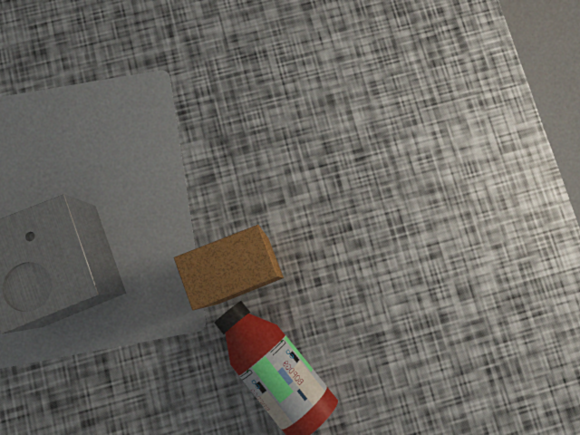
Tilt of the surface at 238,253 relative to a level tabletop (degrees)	0
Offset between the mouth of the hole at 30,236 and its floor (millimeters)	5
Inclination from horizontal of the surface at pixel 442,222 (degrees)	0
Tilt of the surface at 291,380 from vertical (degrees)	69
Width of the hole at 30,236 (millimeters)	8
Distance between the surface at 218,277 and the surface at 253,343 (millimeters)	76
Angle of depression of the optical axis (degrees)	82
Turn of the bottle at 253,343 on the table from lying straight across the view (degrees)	50
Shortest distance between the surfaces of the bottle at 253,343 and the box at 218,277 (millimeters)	5
